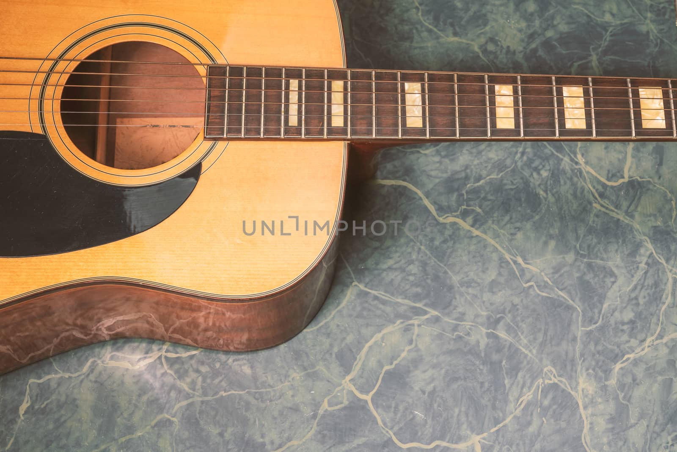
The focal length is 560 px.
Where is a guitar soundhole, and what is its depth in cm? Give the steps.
Location: (133, 105)
Edge pixels: (61, 113), (203, 97)
Apparent span = √((203 − 61)² + (113 − 97)²) = 143 px
Physical span ≈ 11.2 cm
Distance = focal length × physical span ÷ apparent span = 560 × 11.2 ÷ 143 = 43.9 cm
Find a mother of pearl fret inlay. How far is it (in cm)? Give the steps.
Location: (337, 103)
Edge pixels: (337, 80), (337, 126)
Apparent span = 126 − 80 = 46 px
Physical span ≈ 3.3 cm
Distance = focal length × physical span ÷ apparent span = 560 × 3.3 ÷ 46 = 40.2 cm
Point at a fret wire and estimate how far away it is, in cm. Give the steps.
Location: (227, 102)
Edge pixels: (224, 137), (229, 65)
Apparent span = √((229 − 224)² + (137 − 65)²) = 72 px
Physical span ≈ 5.1 cm
Distance = focal length × physical span ÷ apparent span = 560 × 5.1 ÷ 72 = 39.7 cm
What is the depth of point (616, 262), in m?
0.49
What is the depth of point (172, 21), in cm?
41.1
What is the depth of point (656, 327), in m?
0.48
